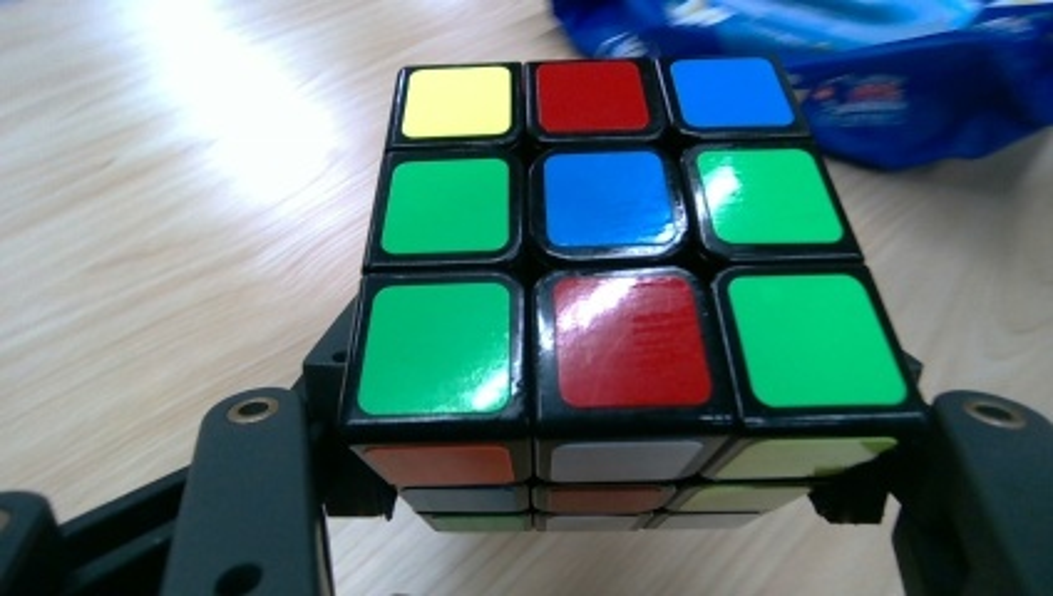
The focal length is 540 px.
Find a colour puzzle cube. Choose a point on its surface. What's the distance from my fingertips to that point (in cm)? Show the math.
Where the fingertips would meet: at (574, 329), depth ≈ 11.2 cm
Colour puzzle cube: at (627, 366), depth ≈ 6.2 cm
Forward = object depth - fingertip depth = 6.2 - 11.2 = -5.0 cm
Right of the fingertips ≈ 0.1 cm
Down from the fingertips ≈ 0.1 cm
Total distance = √(forward² + right² + down²) = √((-5.0)² + 0.1² + 0.1²) = 5.0 cm
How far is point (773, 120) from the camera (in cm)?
8.1
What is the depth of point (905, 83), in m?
0.199
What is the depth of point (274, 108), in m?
0.247
